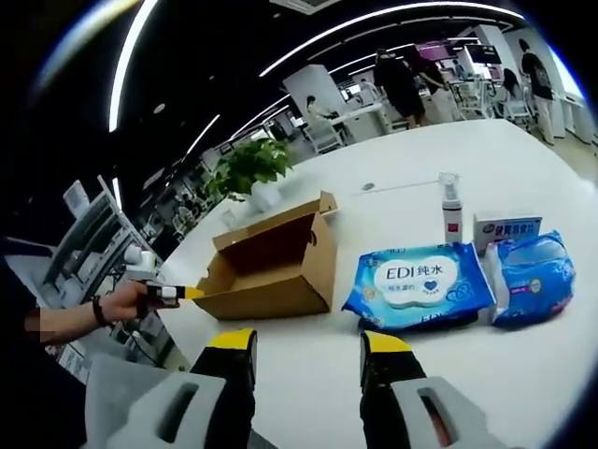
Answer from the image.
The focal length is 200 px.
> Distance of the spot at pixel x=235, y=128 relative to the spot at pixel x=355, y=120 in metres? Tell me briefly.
approx 3.88 meters
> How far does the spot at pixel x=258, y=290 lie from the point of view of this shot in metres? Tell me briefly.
0.27 meters or so.
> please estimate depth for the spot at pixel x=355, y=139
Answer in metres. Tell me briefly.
2.85 meters or so.
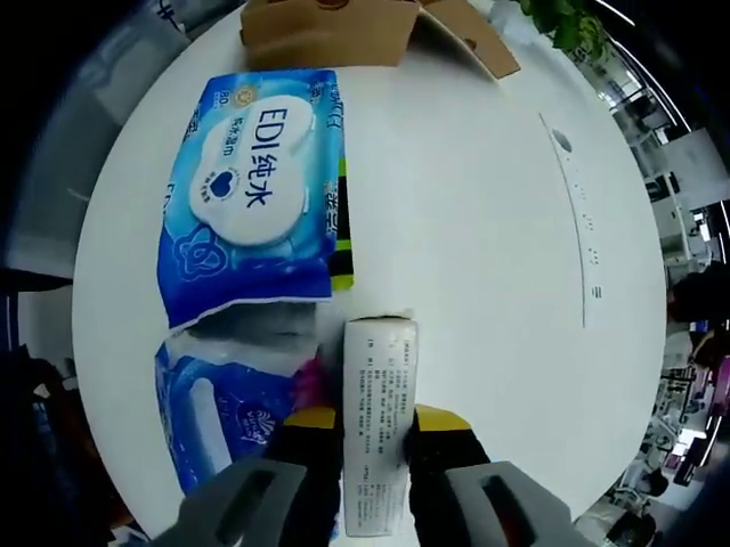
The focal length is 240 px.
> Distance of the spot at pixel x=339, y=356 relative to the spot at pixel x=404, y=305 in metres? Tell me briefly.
approx 0.05 meters
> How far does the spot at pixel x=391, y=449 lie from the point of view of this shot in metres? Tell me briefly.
0.08 meters or so.
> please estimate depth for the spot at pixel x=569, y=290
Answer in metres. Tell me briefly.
0.18 meters or so.
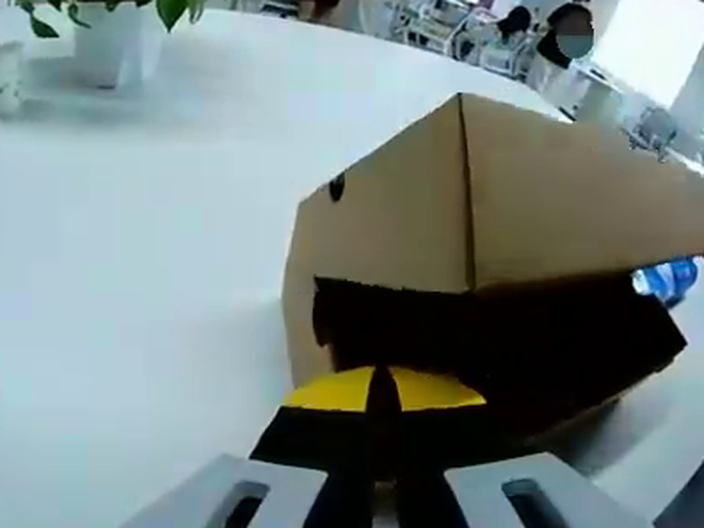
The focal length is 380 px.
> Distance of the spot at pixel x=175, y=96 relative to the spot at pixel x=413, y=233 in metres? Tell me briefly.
approx 0.48 meters
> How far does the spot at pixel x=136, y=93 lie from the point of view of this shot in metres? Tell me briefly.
0.41 meters or so.
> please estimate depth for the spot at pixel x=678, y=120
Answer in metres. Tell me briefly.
3.08 meters or so.
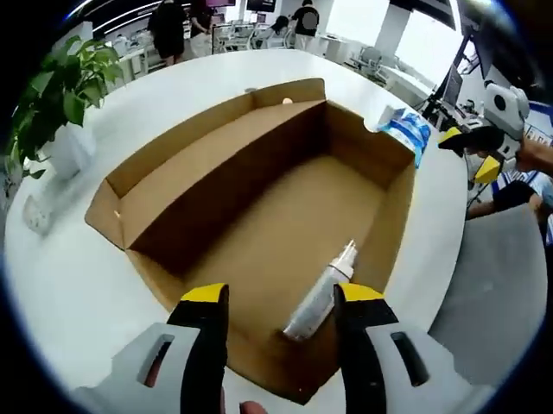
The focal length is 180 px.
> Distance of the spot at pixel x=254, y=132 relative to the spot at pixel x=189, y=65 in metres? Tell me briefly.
approx 0.74 meters
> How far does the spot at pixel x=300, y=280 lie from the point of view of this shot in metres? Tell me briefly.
0.18 meters or so.
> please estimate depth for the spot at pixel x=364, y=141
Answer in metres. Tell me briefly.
0.23 meters or so.
